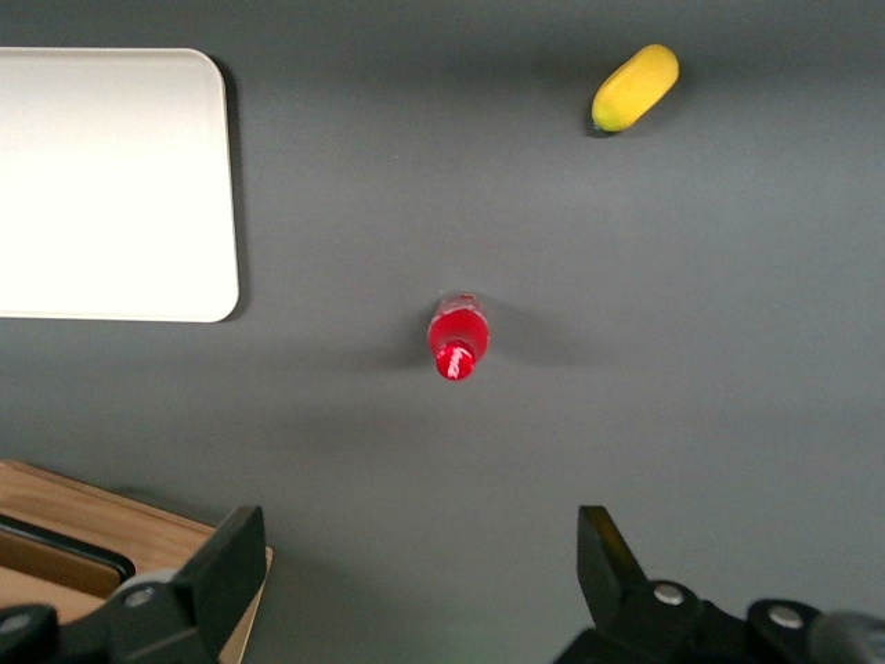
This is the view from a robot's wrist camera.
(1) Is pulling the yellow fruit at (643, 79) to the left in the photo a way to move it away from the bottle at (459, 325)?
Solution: No.
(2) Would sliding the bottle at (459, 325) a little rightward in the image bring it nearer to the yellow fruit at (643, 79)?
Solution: Yes.
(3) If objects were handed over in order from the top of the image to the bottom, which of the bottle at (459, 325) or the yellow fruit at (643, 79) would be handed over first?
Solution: The yellow fruit.
